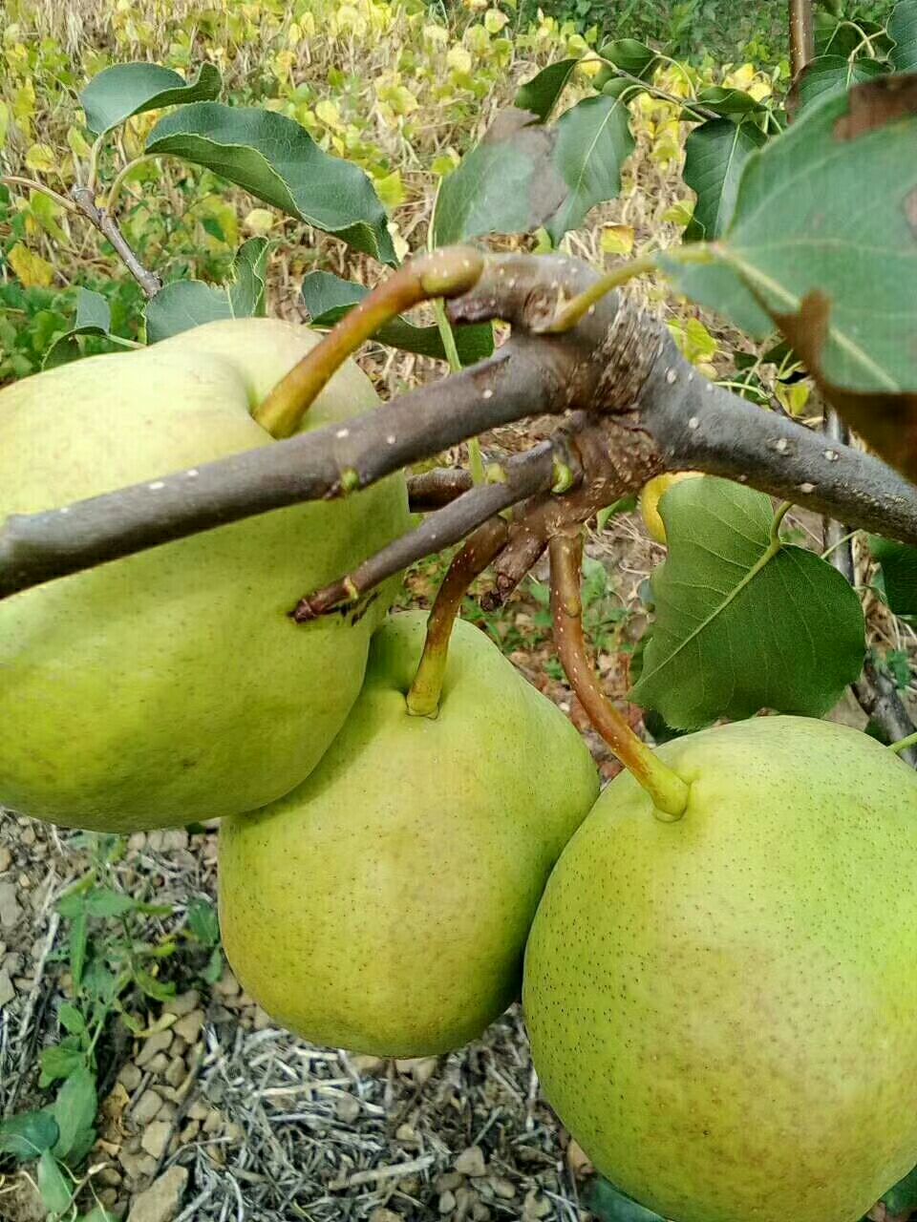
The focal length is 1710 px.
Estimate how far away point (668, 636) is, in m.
0.47
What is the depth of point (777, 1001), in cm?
34.7
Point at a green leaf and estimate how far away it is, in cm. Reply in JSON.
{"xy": [279, 170], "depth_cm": 40.5}
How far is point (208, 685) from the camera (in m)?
0.33
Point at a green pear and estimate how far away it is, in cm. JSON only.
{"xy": [406, 854], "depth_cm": 37.7}
